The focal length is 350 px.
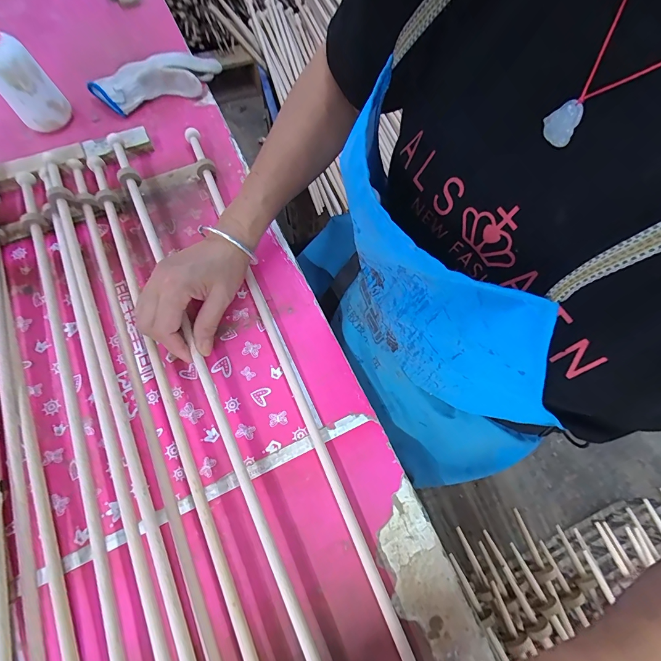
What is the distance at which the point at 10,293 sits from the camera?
0.389 m

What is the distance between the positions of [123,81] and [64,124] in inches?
3.97

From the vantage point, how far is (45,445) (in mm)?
339

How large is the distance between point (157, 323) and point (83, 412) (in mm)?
128

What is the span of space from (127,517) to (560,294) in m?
0.381

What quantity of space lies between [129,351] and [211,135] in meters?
0.311

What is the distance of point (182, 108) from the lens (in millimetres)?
497

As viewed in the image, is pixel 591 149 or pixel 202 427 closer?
pixel 591 149

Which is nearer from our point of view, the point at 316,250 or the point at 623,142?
the point at 623,142

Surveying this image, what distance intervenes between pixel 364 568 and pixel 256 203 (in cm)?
35.8

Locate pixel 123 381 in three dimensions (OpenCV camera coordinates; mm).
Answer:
(-217, 53, 364)

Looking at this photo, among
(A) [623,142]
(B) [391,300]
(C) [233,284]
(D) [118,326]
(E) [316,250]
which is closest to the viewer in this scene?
(A) [623,142]

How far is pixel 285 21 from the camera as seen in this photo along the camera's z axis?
92.0 centimetres

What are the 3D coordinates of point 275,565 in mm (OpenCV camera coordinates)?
(-50, 212, 312)

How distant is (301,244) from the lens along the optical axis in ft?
3.316

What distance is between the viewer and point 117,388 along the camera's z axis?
0.359 m

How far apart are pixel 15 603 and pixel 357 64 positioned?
0.543 meters

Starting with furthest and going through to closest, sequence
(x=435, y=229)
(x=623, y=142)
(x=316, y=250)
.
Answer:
(x=316, y=250)
(x=435, y=229)
(x=623, y=142)

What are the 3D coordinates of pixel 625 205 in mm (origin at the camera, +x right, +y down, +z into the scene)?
(126, -53, 148)

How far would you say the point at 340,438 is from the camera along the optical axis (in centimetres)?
35.0

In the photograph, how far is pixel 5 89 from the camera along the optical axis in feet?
1.396

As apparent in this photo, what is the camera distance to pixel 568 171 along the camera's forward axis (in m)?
0.163

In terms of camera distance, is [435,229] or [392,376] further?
[392,376]
